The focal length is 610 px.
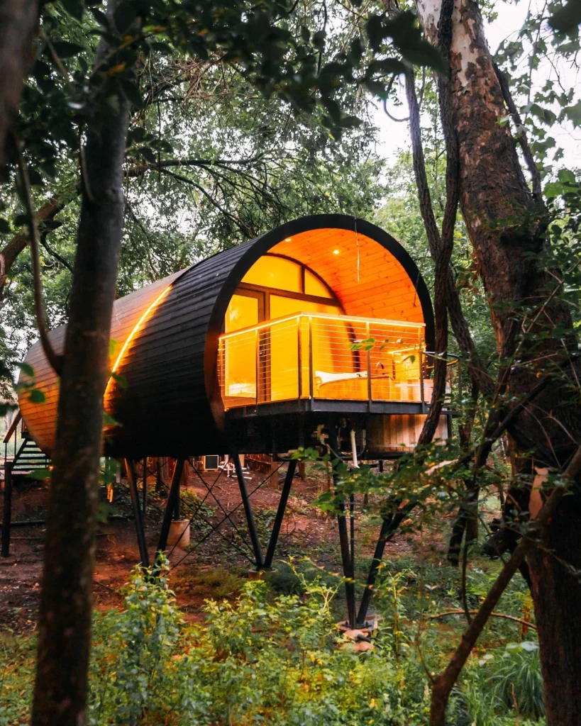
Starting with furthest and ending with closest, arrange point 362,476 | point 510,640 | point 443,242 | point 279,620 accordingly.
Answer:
point 510,640 → point 279,620 → point 443,242 → point 362,476

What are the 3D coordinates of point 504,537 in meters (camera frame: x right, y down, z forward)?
(1.03, 0.85, 2.94)

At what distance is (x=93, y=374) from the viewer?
4.10 feet

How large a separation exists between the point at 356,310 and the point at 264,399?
11.5ft

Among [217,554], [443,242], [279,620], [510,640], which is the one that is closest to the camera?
[443,242]

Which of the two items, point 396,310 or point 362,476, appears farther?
point 396,310

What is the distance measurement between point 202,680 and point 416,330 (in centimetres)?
683

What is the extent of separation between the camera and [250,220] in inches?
514

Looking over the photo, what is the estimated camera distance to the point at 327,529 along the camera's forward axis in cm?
1631

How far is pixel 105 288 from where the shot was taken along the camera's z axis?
1.34 m

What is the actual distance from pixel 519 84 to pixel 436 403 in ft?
6.38

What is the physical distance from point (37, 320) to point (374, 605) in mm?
8387

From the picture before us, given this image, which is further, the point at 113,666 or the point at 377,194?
the point at 377,194

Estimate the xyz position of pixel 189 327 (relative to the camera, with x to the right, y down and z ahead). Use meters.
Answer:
(-1.45, -0.51, 8.66)

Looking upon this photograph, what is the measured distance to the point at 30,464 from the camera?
44.8ft

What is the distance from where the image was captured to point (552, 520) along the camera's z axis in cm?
267

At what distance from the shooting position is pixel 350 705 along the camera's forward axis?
4410mm

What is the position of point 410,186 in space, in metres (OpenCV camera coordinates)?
(3.19, -4.69, 16.17)

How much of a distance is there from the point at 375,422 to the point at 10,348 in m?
12.0

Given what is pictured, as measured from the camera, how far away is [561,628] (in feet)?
8.63

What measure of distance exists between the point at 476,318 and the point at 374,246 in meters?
3.55

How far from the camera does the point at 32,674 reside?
5207 mm

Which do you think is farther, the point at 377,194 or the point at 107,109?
the point at 377,194
